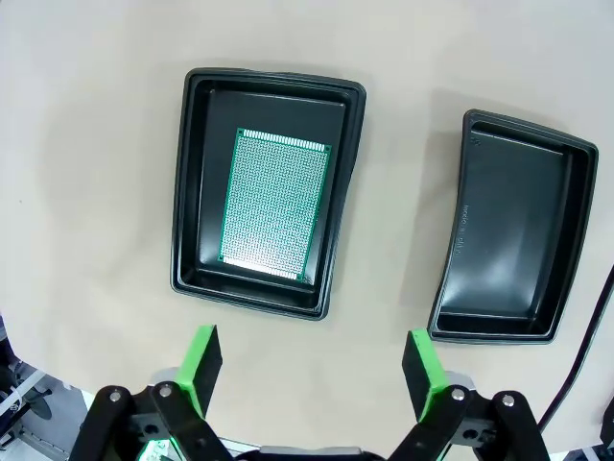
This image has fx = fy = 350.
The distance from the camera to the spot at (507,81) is 236 millimeters.
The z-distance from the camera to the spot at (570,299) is 279 millimeters.
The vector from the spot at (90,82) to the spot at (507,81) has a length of 394 millimeters.
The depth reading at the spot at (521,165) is 254 millimeters.
